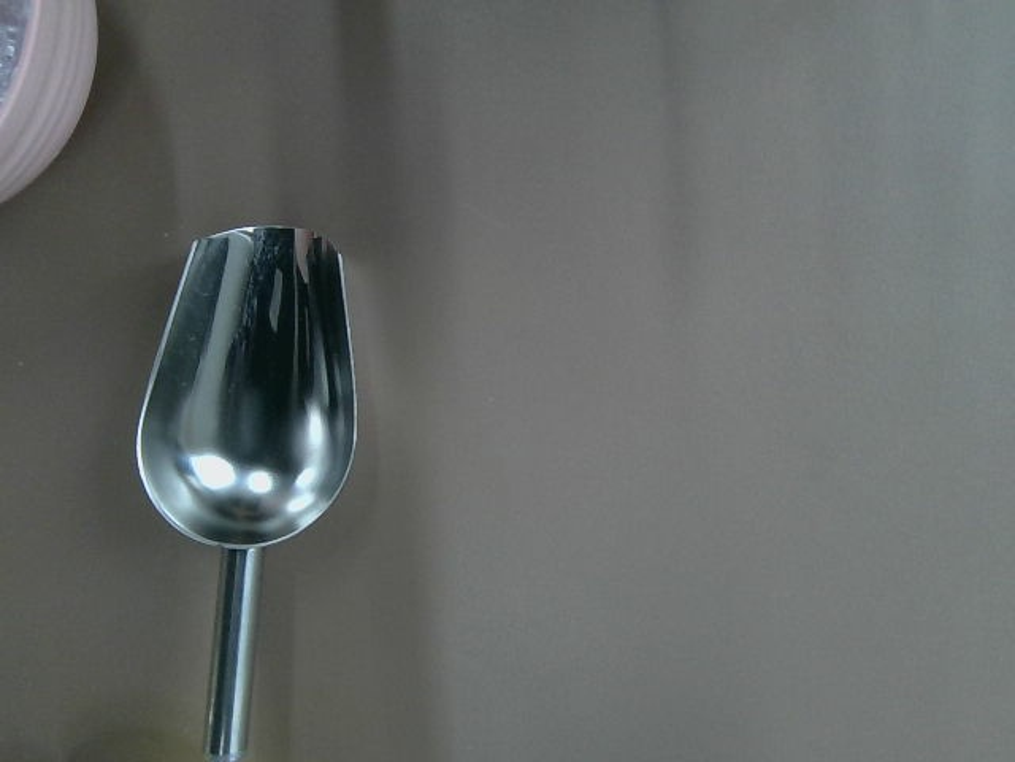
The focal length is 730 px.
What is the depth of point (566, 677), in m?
0.375
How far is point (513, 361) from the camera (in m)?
0.362
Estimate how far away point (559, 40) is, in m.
0.348
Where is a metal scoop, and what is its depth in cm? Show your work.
Position in the image: (248, 416)
Opposite edges: (140, 465), (323, 511)
Size in the image = √((323 − 140)² + (511 − 465)²) = 189 px
Actual size ≈ 8.5 cm
Distance = focal length × actual size ÷ size in the image = 730 × 8.5 ÷ 189 = 32.8 cm
